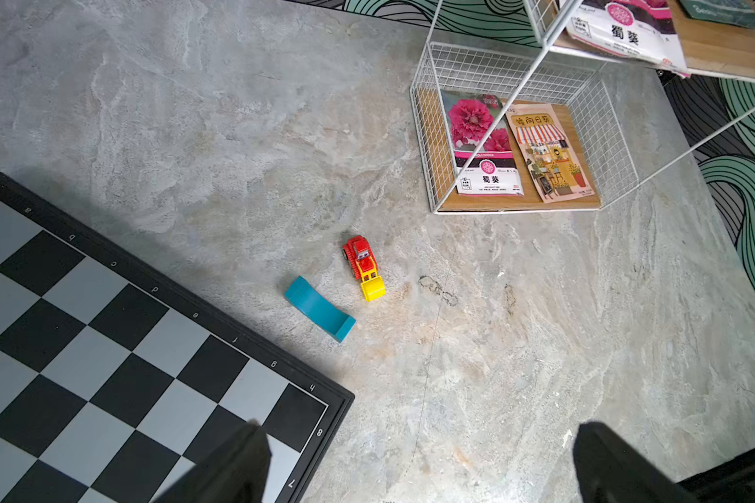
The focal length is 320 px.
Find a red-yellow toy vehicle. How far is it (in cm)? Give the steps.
Pixel: (358, 253)
Endpoints: (352, 237), (377, 297)
Span in pixels = sqrt((377 - 352)^2 + (297 - 237)^2) = 65 px
Actual span ≈ 7.1 cm
Depth = focal length * actual span / span in pixels = 320 * 7.1 / 65 = 35.0 cm
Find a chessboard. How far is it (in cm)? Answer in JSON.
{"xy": [115, 377], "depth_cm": 26.0}
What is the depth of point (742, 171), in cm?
68.0
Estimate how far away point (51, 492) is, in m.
0.230
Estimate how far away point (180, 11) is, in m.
0.422
